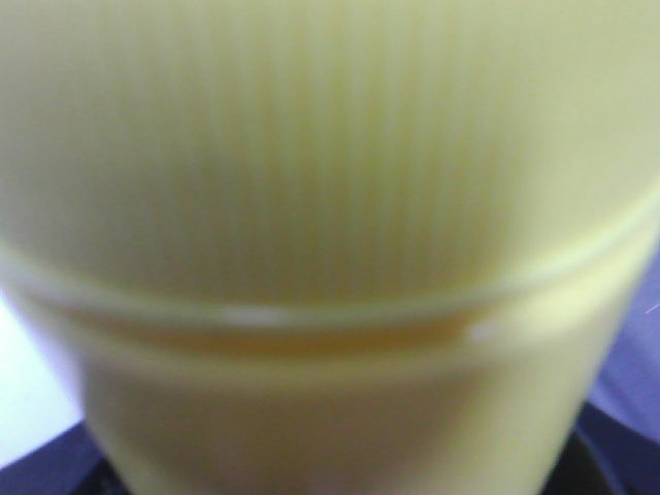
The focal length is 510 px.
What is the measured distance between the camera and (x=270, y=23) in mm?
105

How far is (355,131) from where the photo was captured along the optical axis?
0.113m

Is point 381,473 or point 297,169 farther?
point 297,169

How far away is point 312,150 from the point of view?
11.1 cm

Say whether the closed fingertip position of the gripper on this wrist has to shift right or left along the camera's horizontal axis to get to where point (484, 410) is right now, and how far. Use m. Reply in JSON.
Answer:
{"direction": "right", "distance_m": 0.025}

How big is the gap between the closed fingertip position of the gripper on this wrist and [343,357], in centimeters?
0.4

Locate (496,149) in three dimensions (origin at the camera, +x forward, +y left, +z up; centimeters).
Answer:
(13.2, -4.4, 2.2)

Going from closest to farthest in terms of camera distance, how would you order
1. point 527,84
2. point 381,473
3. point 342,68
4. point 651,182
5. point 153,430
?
point 153,430 < point 381,473 < point 342,68 < point 527,84 < point 651,182

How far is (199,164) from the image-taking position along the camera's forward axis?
0.114 meters

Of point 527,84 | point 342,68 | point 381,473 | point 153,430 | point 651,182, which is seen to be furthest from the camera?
point 651,182

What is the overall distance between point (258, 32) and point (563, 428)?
0.090 meters

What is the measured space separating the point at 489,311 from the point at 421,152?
0.182ft

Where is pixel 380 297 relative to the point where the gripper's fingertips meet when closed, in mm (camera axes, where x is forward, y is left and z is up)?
(11, -10, 16)

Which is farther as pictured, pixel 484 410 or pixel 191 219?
pixel 191 219

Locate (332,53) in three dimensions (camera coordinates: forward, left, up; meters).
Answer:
(0.107, -0.001, 0.038)

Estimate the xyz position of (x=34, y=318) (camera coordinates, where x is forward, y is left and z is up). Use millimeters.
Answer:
(142, 81, -23)

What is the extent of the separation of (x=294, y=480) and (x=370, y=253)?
54mm

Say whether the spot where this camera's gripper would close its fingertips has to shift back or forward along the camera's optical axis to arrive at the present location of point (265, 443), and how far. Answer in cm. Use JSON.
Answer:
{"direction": "back", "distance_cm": 2.5}

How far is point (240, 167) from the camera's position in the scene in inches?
4.43

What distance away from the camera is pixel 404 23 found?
107 mm

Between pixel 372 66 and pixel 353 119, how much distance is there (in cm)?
1.2

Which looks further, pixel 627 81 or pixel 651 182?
pixel 651 182

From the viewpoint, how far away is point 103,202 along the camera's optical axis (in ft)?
0.399

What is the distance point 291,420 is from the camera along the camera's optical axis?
8.4cm

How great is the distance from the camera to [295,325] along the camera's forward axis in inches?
4.83

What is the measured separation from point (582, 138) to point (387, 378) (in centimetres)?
10.3

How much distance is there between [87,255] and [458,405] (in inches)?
3.88
